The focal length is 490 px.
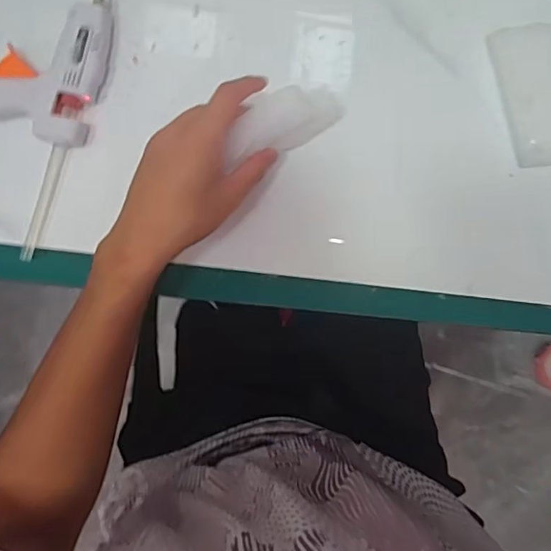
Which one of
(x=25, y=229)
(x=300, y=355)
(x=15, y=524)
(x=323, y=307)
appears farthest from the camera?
(x=300, y=355)

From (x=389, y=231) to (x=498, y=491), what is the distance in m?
1.010

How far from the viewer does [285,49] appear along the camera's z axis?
0.421 meters

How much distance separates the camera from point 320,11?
0.423 metres

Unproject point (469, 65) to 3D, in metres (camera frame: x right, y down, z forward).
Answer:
(0.179, -0.194, 0.416)

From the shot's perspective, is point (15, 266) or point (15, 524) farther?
point (15, 266)

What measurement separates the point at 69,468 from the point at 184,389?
17.5 centimetres

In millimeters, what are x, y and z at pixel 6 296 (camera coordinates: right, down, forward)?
(-645, 36, 1303)

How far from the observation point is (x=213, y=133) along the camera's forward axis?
335 mm

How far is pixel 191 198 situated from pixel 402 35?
25.6 cm

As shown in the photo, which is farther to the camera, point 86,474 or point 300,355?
point 300,355

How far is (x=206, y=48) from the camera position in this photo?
0.421 metres

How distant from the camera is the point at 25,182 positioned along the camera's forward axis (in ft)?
1.308

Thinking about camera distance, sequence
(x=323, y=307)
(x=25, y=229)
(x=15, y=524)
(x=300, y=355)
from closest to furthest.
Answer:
(x=15, y=524)
(x=25, y=229)
(x=323, y=307)
(x=300, y=355)

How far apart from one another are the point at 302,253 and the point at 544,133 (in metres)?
0.237

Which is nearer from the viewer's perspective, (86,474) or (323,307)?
(86,474)

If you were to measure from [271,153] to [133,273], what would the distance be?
0.132m

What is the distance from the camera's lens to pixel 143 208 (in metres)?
0.344

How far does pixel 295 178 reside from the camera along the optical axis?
1.368ft

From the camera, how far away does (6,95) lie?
1.300ft

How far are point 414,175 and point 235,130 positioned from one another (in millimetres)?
165

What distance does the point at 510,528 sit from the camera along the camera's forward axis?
115.1cm

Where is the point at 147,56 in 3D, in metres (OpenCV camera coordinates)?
(-0.110, -0.192, 0.418)
